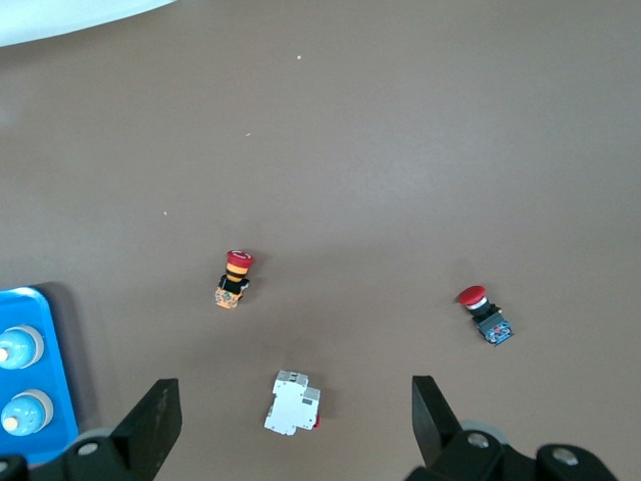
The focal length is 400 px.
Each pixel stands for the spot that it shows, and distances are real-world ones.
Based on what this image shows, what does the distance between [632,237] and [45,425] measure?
0.897 m

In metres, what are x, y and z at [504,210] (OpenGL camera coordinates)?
(0.254, 0.041, -0.542)

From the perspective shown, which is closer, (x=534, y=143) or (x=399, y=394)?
(x=534, y=143)

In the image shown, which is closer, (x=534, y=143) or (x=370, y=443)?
(x=534, y=143)

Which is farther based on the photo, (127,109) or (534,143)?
(127,109)

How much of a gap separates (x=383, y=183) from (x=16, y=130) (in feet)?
1.793

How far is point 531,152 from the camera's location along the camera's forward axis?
53.4 cm

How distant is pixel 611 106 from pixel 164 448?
25.18 inches

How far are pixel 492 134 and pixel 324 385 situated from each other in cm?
42.7

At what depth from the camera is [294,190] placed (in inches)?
22.12

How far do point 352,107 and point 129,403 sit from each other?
1.816ft

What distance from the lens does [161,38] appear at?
0.559 metres

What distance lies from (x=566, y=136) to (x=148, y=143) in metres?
0.585

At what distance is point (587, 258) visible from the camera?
1.768 feet

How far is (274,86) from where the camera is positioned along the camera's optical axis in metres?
0.553

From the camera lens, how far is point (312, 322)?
0.573m

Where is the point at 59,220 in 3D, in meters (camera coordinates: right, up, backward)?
(-0.391, 0.031, -0.588)

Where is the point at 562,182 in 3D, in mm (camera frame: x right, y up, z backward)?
(331, 79, -534)

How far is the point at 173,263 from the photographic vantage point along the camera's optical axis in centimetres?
58.1

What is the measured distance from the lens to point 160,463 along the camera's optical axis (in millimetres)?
132

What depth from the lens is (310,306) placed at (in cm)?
57.2
